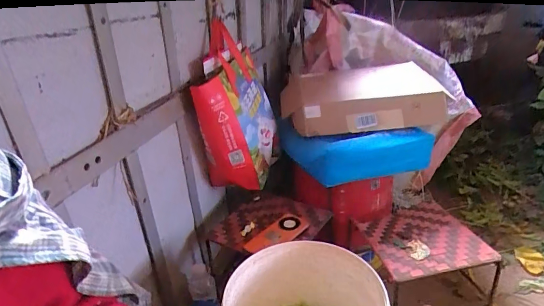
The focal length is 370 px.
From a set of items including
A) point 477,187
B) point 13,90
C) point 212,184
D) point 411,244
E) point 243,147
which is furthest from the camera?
point 477,187

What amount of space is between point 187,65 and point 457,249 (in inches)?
26.80

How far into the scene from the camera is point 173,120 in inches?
30.77

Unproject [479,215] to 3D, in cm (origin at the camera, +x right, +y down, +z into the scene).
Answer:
(66.7, 20.1, 120.3)

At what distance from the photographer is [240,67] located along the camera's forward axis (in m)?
0.878

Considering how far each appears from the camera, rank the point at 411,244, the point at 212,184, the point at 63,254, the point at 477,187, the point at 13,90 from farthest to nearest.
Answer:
the point at 477,187 > the point at 212,184 > the point at 411,244 > the point at 13,90 > the point at 63,254

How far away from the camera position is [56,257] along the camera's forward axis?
0.227 metres

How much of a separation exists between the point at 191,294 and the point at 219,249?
116 millimetres

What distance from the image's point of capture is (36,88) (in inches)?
18.84

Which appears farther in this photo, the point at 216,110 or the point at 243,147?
the point at 243,147

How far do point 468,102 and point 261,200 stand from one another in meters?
0.676

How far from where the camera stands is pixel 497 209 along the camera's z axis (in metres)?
1.217

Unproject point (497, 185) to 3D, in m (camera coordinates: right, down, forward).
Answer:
(0.771, 0.111, 1.279)

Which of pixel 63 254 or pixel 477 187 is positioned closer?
pixel 63 254

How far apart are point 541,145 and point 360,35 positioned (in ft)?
2.420

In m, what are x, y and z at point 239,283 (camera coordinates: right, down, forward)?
(-0.057, 0.232, 0.669)

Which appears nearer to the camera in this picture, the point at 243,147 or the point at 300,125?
the point at 243,147

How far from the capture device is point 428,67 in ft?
3.468

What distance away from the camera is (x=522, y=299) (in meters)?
0.917

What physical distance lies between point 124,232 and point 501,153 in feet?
4.779

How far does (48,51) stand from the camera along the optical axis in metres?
0.482

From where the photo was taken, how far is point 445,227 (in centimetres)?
84.1

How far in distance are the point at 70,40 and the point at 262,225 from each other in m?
0.581
